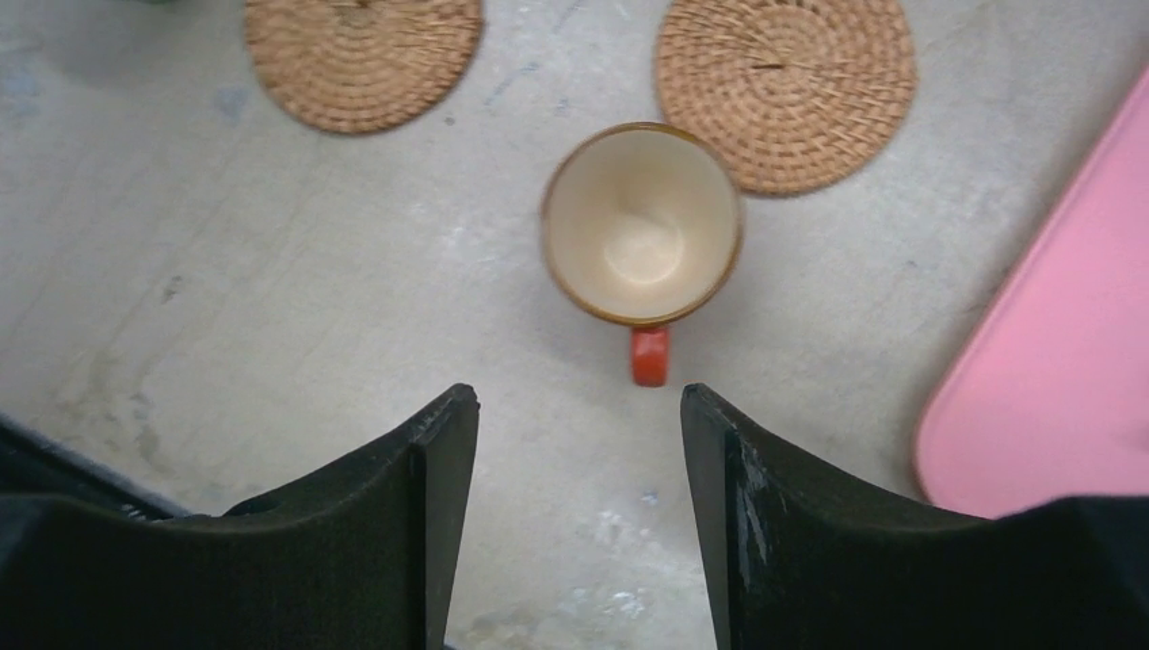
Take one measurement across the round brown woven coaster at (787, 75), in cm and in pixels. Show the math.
True size: about 9.6 cm
Opposite edges: (659, 96), (912, 96)
Size in the image = 912 - 659 = 253 px
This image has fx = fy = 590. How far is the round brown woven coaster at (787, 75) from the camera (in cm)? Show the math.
Depth = focal length * true size / size in the image = 590 * 9.6 / 253 = 22.4 cm
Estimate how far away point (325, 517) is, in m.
0.07
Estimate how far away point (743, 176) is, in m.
0.23
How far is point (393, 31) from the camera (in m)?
0.25
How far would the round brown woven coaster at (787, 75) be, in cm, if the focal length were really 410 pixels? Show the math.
Depth = focal length * true size / size in the image = 410 * 9.6 / 253 = 15.6 cm
